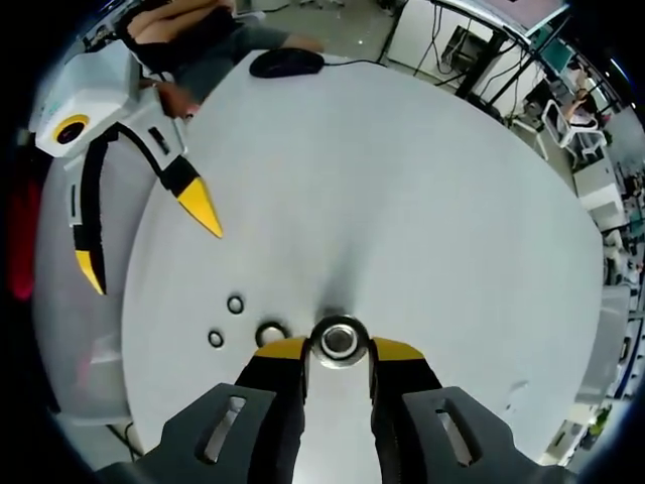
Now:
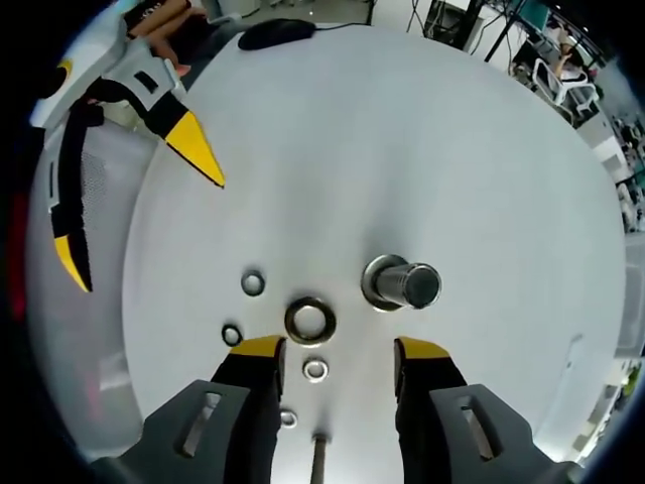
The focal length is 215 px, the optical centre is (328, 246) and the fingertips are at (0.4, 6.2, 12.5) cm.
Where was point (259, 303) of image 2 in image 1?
[238, 319]
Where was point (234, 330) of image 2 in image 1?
[217, 335]
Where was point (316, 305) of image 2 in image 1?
[280, 328]
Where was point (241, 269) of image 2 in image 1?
[227, 293]
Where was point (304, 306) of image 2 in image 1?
[271, 327]
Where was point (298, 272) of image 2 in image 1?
[271, 300]
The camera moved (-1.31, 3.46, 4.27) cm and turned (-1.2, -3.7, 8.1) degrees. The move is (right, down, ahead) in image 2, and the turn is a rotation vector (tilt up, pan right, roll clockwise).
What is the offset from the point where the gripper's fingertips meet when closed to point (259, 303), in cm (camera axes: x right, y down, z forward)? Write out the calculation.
Match in image 1: (238, 319)
Lens distortion: too large to triangulate
Estimated depth ≈ 14.1 cm
Right of the camera ≈ -4.9 cm
Down from the camera ≈ 4.0 cm
Offset = (right, down, depth) - fingertips = (-4.9, 4.0, 14.1) - (0.4, 6.2, 12.5) = (-5.3, -2.2, 1.6) cm
Is that point where the fingertips would close? no
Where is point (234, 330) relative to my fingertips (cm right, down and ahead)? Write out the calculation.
Match in image 1: (217, 335)
Lens distortion: too large to triangulate
Estimated depth ≈ 13.8 cm
Right of the camera ≈ -6.9 cm
Down from the camera ≈ 6.1 cm
Offset = (right, down, depth) - fingertips = (-6.9, 6.1, 13.8) - (0.4, 6.2, 12.5) = (-7.3, -0.1, 1.3) cm
Is that point where the fingertips would close? no
